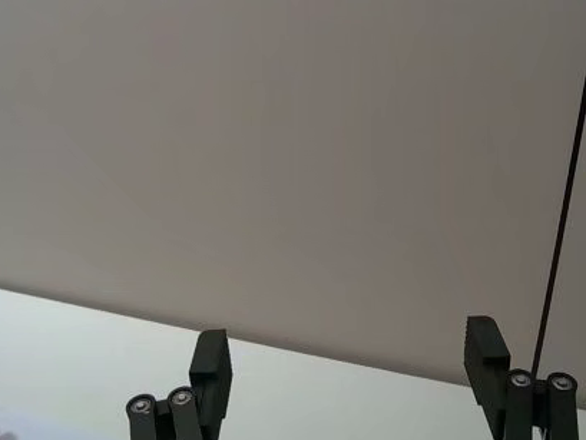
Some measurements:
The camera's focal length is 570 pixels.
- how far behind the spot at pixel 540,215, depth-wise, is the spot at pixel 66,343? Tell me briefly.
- Around 0.145 metres deeper.
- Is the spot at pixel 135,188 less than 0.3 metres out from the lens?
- nope
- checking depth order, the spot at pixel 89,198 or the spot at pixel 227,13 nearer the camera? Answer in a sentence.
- It's the spot at pixel 227,13.
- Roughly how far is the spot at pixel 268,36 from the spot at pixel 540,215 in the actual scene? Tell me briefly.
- Looks like 0.231 metres.
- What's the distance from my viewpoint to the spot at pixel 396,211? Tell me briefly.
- Approximately 0.422 metres.
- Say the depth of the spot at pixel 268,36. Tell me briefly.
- 0.407 metres, roughly.
